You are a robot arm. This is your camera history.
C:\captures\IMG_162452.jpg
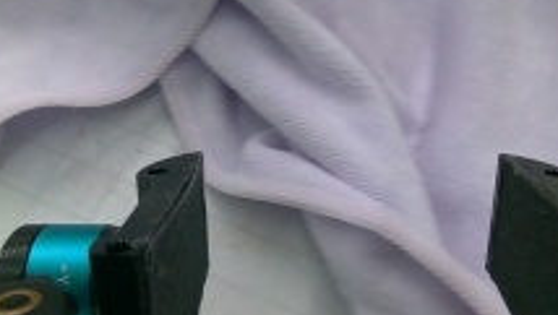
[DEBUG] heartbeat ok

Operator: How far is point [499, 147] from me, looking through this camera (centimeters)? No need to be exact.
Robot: 21 cm
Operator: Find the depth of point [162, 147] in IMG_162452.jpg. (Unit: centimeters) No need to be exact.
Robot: 22 cm
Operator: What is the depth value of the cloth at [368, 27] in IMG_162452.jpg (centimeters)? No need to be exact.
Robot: 24 cm
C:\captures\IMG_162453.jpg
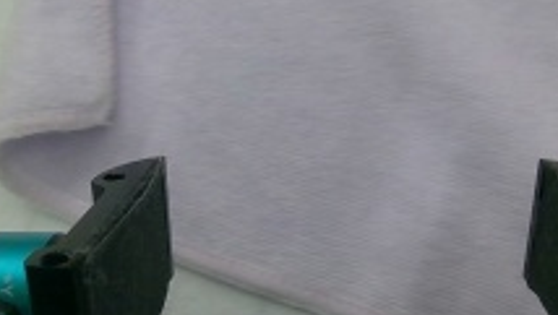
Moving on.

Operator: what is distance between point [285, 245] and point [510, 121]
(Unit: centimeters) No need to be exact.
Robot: 7 cm
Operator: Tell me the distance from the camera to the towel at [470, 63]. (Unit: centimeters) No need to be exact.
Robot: 15 cm
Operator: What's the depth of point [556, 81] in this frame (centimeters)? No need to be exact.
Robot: 15 cm
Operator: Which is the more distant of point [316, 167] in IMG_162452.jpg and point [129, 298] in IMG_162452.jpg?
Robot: point [316, 167] in IMG_162452.jpg
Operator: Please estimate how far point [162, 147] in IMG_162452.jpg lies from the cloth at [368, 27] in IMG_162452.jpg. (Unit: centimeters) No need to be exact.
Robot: 10 cm
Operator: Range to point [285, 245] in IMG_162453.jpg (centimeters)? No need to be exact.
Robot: 15 cm
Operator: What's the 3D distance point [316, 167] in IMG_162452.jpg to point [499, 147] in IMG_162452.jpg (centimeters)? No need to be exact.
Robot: 7 cm
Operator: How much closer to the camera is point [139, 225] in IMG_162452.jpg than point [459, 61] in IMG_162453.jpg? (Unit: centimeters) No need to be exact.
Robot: 7 cm
